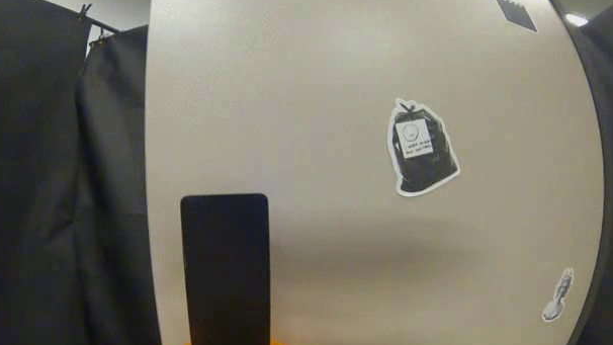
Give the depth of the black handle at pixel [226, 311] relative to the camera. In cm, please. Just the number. 10.4
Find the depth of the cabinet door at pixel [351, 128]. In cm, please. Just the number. 16.7
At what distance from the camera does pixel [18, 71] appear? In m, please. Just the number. 0.473
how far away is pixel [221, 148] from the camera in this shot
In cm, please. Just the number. 16.3
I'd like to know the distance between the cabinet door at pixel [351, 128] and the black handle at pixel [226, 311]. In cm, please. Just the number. 11.5
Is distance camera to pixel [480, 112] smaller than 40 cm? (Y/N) Y
